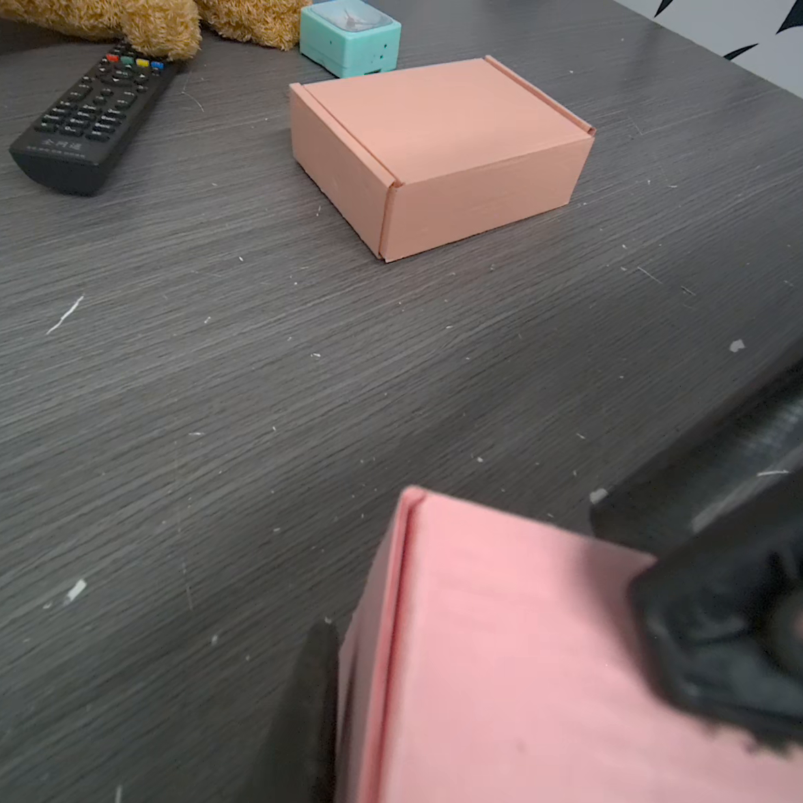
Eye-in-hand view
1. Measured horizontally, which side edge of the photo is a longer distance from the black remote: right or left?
right
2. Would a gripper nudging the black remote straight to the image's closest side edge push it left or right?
left
